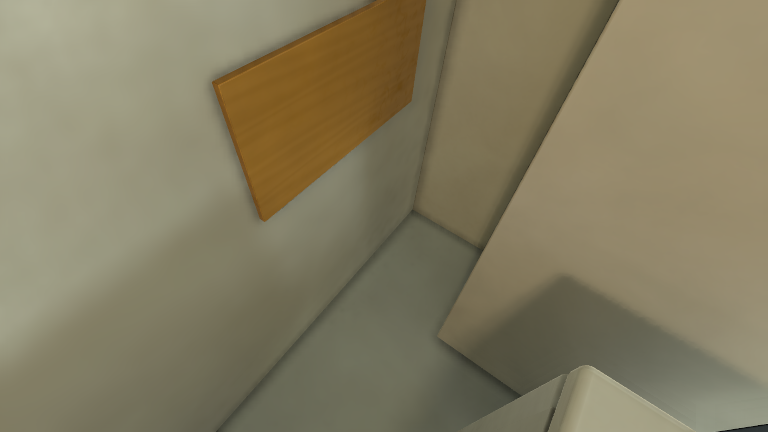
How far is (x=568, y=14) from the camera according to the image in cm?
79.7

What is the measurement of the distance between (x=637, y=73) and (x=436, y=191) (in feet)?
3.381

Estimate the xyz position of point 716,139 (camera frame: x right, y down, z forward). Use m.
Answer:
(0.391, -0.090, 0.411)

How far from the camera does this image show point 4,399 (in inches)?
17.56

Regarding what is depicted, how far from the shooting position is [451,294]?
53.89 inches

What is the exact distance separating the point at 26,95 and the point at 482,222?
4.273 ft

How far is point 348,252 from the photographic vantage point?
1.209m

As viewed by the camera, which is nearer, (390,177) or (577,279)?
(577,279)

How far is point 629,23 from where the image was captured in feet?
1.285

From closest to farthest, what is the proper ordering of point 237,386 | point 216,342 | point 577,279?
point 577,279, point 216,342, point 237,386

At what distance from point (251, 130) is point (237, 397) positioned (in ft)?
2.879

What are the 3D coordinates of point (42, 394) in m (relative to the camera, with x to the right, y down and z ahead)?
(-0.477, 0.250, 0.488)

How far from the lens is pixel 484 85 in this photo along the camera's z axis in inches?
40.36

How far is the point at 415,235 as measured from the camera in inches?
60.26

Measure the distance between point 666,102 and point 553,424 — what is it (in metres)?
0.395

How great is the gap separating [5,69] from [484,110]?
1023 mm

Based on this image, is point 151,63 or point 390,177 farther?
point 390,177

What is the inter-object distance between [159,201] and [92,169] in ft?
0.326

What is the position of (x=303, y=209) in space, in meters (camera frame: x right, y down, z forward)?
(-0.189, -0.015, 0.818)

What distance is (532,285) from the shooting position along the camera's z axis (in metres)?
0.767

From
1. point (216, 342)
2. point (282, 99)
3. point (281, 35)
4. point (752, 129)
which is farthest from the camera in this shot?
point (216, 342)

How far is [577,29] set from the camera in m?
0.805

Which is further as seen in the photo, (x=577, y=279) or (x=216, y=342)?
(x=216, y=342)
